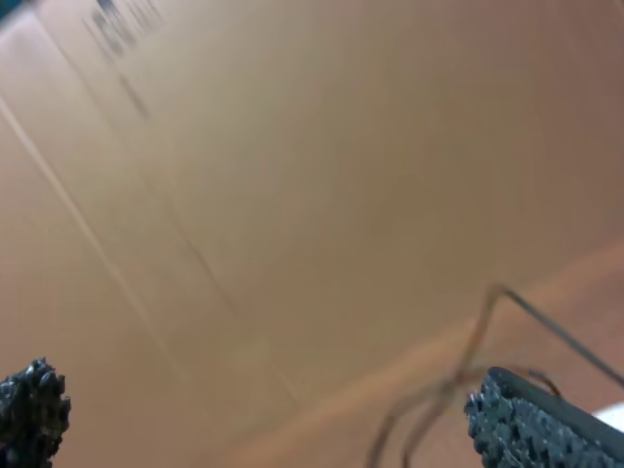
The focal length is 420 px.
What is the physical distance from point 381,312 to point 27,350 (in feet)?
1.956

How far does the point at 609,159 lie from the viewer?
0.604m

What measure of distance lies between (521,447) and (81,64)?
0.727m

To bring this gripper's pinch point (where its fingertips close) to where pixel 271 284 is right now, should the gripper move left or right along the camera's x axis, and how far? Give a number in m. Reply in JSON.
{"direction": "left", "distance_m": 0.056}

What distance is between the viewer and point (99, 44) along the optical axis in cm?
61.0

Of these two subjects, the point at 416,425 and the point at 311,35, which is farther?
the point at 311,35

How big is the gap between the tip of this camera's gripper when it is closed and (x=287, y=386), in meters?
0.609

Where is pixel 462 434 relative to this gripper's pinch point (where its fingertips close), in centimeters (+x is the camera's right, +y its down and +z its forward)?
(15.9, 16.9, 34.5)

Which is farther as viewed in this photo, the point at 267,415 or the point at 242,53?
the point at 267,415

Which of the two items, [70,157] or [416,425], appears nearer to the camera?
[416,425]

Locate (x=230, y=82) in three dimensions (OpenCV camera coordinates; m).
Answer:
(-0.120, -0.222, 0.609)

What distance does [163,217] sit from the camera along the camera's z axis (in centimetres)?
64.2

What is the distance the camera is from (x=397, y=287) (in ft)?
2.094

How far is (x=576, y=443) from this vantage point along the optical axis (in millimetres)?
70

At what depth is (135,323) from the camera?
2.185 ft

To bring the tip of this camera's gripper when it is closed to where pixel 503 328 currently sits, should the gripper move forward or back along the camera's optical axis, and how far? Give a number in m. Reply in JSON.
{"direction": "forward", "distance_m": 0.466}

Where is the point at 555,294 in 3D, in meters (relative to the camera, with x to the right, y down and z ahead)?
(0.310, 0.077, 0.565)

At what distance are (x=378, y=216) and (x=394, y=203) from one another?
0.029 m

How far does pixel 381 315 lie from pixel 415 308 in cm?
5.0

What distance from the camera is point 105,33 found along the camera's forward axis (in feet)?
1.991

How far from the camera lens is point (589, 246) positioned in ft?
2.034

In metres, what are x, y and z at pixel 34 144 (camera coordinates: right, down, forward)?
(-0.444, -0.143, 0.635)

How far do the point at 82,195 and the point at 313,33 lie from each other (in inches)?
17.05

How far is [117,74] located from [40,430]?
0.651 meters

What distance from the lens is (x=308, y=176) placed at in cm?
62.2

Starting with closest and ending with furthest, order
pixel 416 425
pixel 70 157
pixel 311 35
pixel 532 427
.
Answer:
pixel 532 427 → pixel 416 425 → pixel 311 35 → pixel 70 157

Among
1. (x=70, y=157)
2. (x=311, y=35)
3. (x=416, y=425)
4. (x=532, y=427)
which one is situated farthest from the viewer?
(x=70, y=157)
